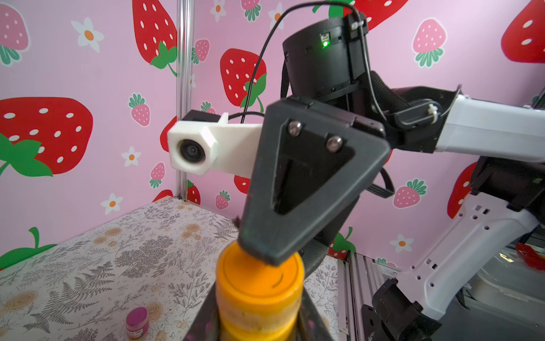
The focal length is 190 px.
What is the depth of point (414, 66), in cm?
46.8
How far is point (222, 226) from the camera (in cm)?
66.1
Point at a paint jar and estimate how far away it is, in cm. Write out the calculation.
Position in the image: (258, 290)
Edge pixels: (216, 290), (302, 291)
Size in the image = sqrt((302 - 216)^2 + (291 - 290)^2) = 86 px
Physical size: about 2.9 cm
Distance = focal length * physical size / size in the image = 190 * 2.9 / 86 = 6.4 cm
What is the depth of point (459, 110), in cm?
20.4
